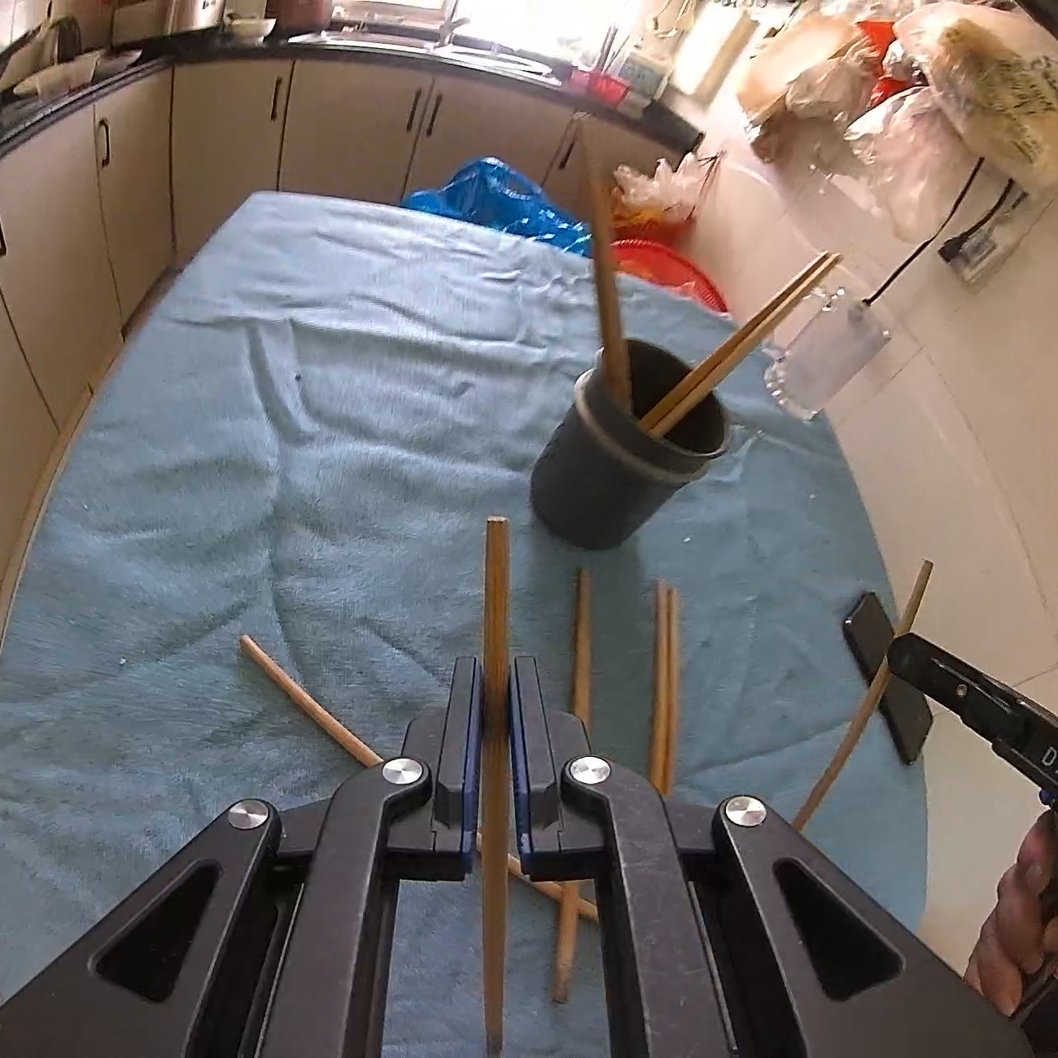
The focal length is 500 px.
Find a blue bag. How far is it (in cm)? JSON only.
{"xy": [488, 192], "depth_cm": 70.6}
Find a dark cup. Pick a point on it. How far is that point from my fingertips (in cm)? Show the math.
Where the fingertips would meet: at (495, 673), depth ≈ 13.1 cm
Dark cup: at (601, 475), depth ≈ 24.5 cm
Forward = object depth - fingertip depth = 24.5 - 13.1 = 11.4 cm
Right of the fingertips ≈ 5.3 cm
Down from the fingertips ≈ -6.8 cm
Straight-line distance = √(forward² + right² + down²) = √(11.4² + 5.3² + (-6.8)²) = 14.3 cm
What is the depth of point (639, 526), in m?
0.291
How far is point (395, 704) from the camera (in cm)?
22.2
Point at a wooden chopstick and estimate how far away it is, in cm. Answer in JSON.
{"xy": [872, 703], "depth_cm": 15.7}
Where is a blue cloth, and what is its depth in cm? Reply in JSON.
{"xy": [294, 461], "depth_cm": 26.1}
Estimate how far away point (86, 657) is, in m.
0.174
